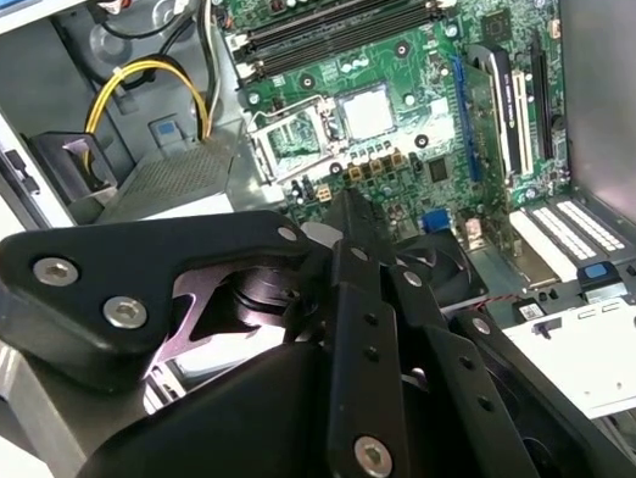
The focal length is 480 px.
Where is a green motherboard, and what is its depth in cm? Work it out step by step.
Position in the image: (367, 93)
Edge pixels: (247, 104), (563, 104)
Apparent span = 563 − 247 = 316 px
True span ≈ 25.5 cm
Distance from the camera = focal length × true span / apparent span = 480 × 25.5 / 316 = 38.7 cm
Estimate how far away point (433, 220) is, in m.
0.436
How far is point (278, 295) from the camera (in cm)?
11.6
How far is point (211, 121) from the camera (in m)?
0.386
